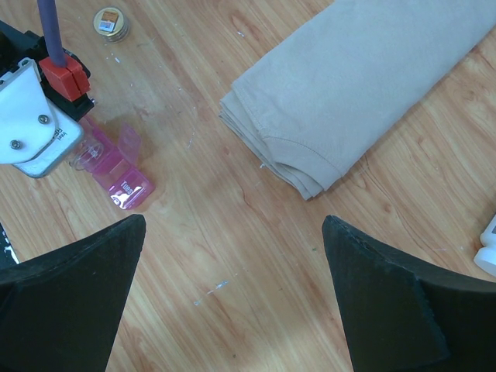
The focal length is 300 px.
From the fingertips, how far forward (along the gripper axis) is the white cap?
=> 4.7 centimeters.
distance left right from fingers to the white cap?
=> 23.3 centimeters right.
